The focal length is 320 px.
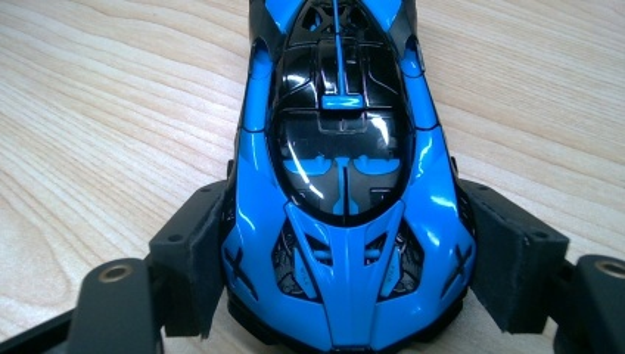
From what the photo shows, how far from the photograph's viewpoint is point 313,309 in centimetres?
6.5

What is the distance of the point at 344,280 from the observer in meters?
0.066

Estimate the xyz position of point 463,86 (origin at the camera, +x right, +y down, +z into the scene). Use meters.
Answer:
(0.067, -0.040, 0.141)

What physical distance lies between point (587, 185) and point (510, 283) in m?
0.082

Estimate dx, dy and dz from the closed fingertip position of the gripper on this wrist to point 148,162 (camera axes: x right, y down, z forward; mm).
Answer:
(-72, -12, 10)

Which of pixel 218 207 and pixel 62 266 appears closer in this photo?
pixel 218 207

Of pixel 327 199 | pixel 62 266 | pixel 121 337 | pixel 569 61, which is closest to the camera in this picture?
pixel 121 337

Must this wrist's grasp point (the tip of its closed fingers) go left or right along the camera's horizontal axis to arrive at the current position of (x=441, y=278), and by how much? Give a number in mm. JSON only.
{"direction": "right", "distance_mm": 19}

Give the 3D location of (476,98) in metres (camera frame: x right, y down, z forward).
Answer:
(0.071, -0.034, 0.138)

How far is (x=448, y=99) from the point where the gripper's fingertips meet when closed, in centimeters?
6.9

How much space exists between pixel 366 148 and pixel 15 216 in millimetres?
124

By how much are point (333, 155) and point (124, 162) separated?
90 millimetres

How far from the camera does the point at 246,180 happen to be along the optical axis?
7.6 centimetres

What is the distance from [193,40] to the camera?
0.519 ft

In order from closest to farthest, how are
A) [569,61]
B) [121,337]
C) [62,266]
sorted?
[121,337] < [62,266] < [569,61]

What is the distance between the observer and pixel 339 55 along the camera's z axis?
0.084 meters

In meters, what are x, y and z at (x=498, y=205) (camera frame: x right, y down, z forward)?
(0.043, 0.007, 0.074)

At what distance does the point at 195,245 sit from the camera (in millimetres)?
62

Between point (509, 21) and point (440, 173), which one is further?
point (509, 21)

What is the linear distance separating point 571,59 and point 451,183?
0.129 metres

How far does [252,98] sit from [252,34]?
1.02 inches

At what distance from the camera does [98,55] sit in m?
0.154

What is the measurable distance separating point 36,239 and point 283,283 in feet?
0.313

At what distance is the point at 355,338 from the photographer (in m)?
0.063

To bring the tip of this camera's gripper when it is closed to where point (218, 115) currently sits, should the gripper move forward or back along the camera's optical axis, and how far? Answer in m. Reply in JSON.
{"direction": "forward", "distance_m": 0.022}

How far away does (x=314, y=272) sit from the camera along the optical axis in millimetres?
67

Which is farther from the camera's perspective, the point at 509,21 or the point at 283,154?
the point at 509,21
